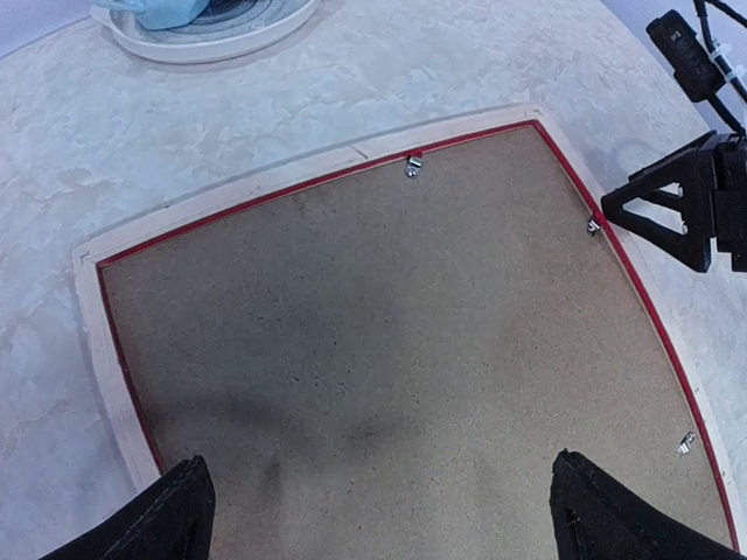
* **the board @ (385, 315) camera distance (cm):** 20.9
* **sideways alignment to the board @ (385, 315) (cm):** right: 0.5
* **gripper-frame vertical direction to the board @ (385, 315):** down
